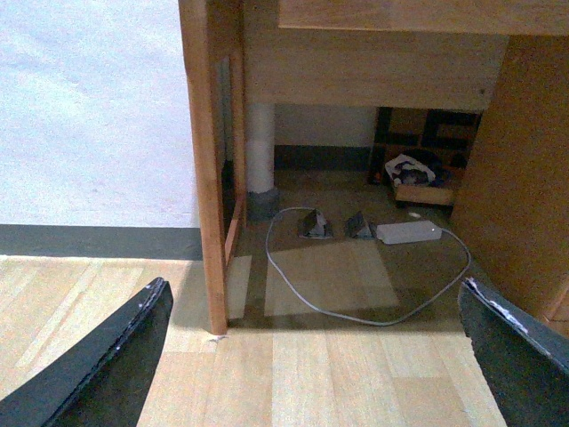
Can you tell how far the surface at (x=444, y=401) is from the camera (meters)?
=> Approx. 0.643 m
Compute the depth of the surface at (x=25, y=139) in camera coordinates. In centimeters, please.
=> Approx. 85.0 cm
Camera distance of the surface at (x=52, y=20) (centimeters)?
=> Approx. 70.9 cm
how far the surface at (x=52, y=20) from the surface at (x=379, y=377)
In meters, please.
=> Approx. 0.964 m
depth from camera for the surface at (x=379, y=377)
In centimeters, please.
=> Approx. 68.6 cm
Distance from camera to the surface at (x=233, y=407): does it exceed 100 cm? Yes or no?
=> No
